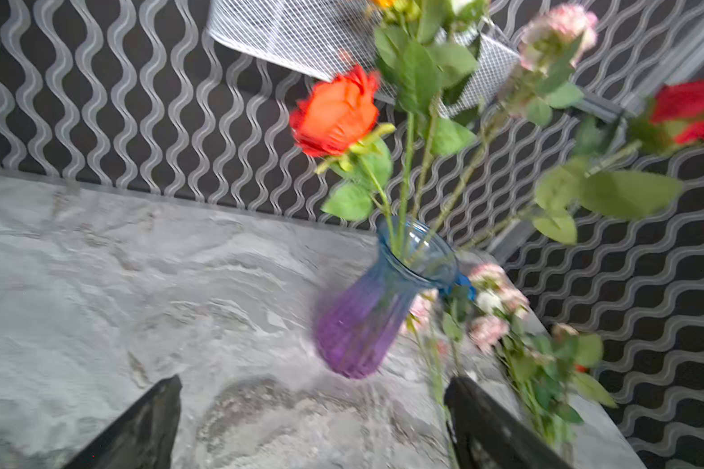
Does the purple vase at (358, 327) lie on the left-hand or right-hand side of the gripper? Right, no doubt.
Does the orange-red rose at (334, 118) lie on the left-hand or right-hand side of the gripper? Right, no doubt.
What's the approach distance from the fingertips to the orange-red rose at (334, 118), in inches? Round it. It's 7 inches.
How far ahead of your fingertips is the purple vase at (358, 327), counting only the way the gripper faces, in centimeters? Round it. Approx. 24 centimeters.
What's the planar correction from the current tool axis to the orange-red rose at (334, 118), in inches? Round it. It's 1 inch right and 2 inches up.
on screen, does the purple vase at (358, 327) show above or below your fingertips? The purple vase at (358, 327) appears above the fingertips in the picture.
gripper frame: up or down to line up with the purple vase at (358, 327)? Move down.
